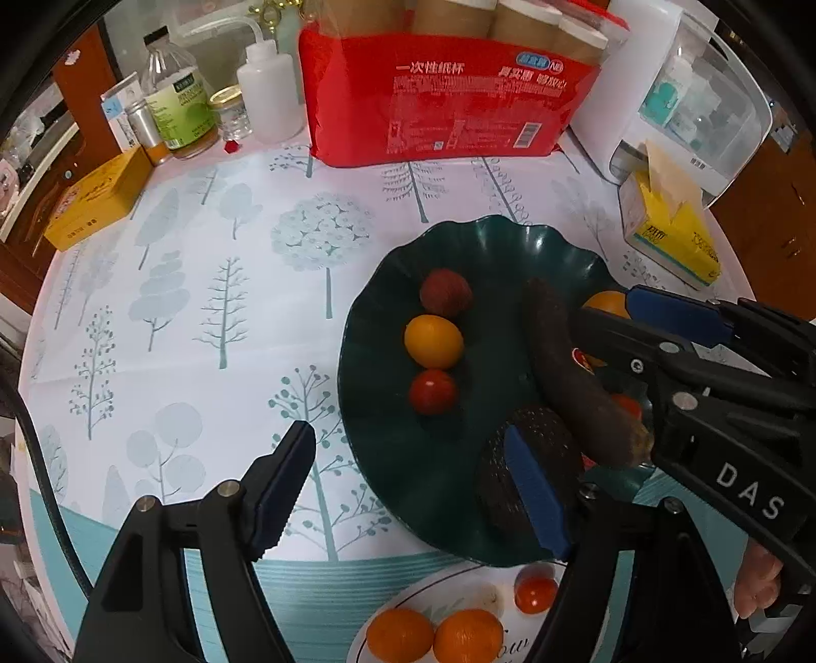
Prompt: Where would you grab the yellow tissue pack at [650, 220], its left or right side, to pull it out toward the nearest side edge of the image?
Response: right

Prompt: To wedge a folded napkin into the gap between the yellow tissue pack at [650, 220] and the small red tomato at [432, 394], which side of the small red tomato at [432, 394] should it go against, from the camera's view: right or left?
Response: right

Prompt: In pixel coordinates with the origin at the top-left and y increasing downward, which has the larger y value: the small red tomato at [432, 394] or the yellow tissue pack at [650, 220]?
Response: the small red tomato

